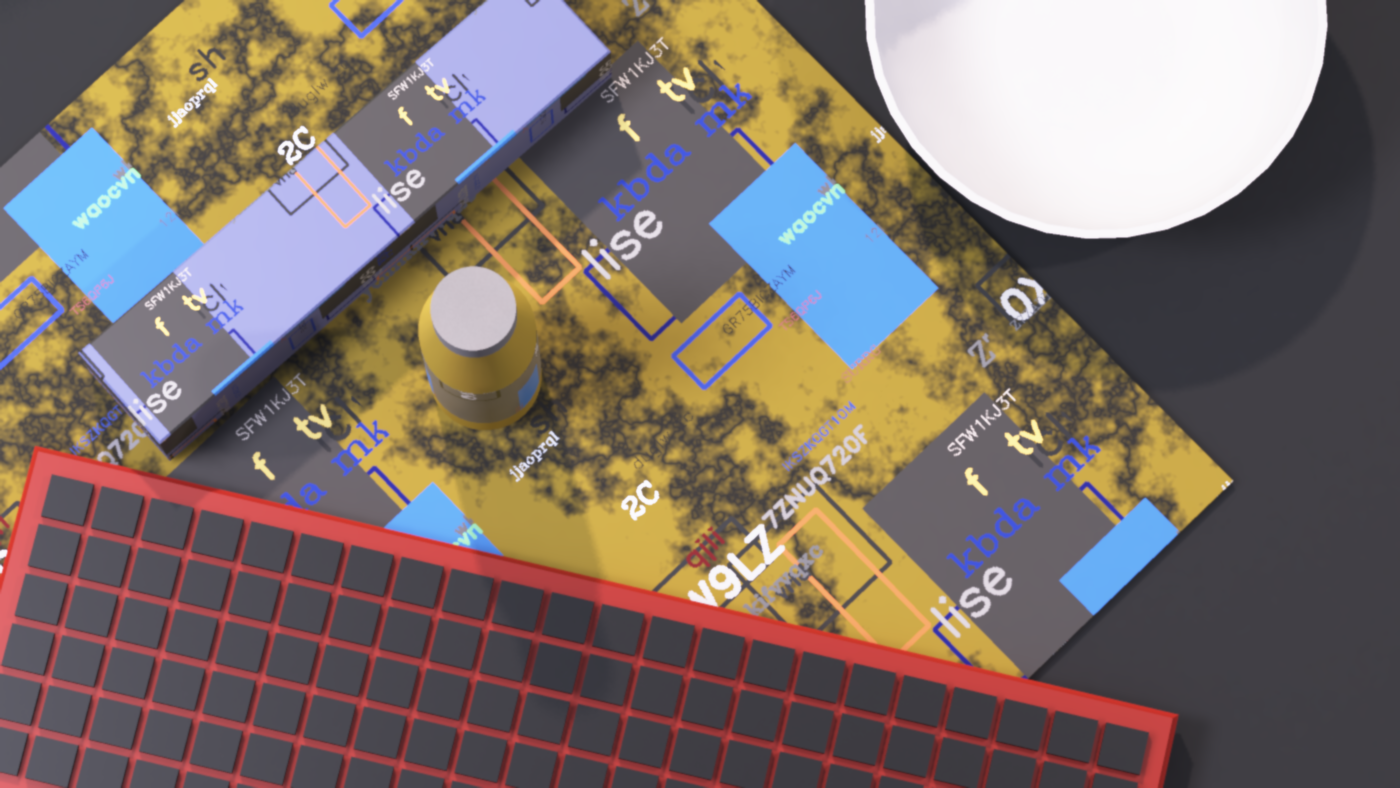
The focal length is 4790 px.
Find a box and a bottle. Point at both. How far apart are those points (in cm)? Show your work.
Box: pixel (345, 216), depth ≈ 176.7 cm
Bottle: pixel (480, 349), depth ≈ 167.2 cm
Difference across the image ≈ 7.4 cm
Depth difference = 176.7 − 167.2 = 9.5 cm
Distance = √(difference across the image² + depth difference²) = √(7.4² + 9.5²) = 12.0 cm
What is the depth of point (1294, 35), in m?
1.79
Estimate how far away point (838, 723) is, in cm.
175.7
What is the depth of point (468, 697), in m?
1.76
